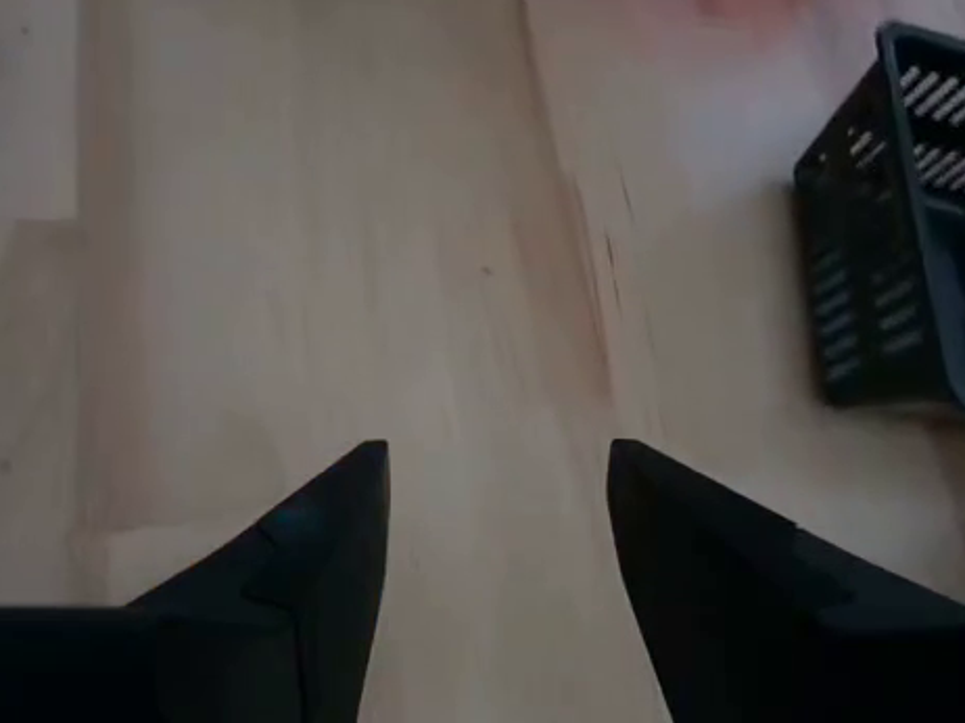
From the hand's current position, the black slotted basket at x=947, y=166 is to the right.
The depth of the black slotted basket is 22.6 centimetres.
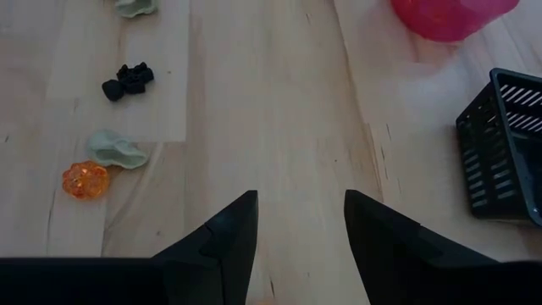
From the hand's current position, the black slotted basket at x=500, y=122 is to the right.
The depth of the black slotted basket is 18.5 centimetres.
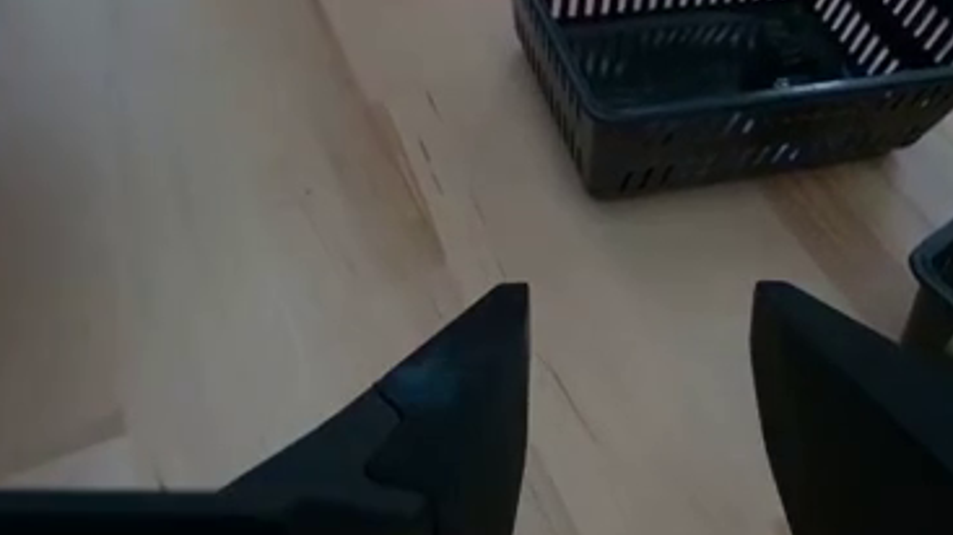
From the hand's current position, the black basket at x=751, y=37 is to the right.
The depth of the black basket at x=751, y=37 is 34.3 centimetres.
